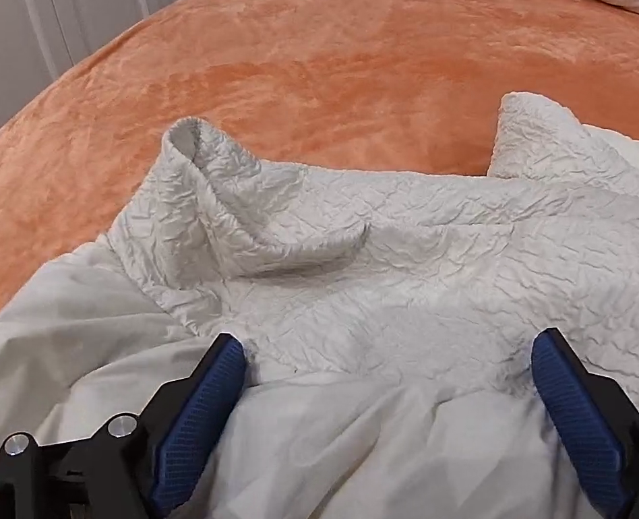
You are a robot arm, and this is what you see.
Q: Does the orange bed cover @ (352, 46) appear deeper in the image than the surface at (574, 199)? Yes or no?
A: Yes
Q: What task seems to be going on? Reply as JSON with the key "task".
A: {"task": "handling or spreading out a white fabric item on an orange surface"}
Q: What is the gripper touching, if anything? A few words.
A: Apparently the white fabric
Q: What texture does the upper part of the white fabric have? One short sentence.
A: It has a crinkled, quilted-looking texture.
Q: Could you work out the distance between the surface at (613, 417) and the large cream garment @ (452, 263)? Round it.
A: Approx. 3 in
